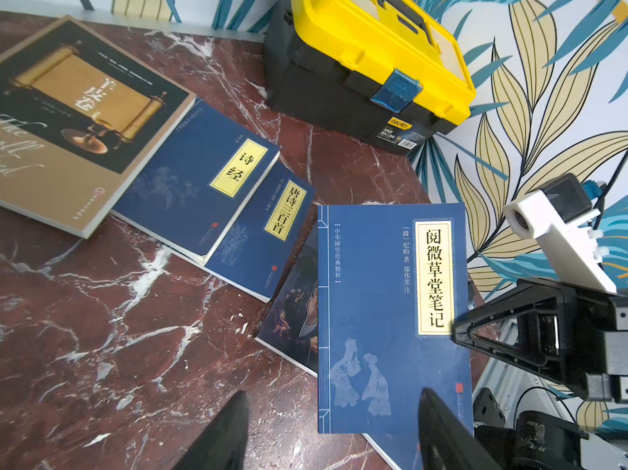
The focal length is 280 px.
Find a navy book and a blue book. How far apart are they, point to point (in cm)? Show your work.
Navy book: pixel (250, 258), depth ≈ 33.0 cm
Blue book: pixel (392, 280), depth ≈ 24.0 cm
Offset in the image plane ≈ 15.2 cm
Depth offset = 33.0 − 24.0 = 9.0 cm
Straight-line distance = √(offset in the image plane² + depth offset²) = √(15.2² + 9.0²) = 17.7 cm
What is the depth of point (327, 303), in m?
0.242
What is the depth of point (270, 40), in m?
0.438
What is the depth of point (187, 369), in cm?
27.4
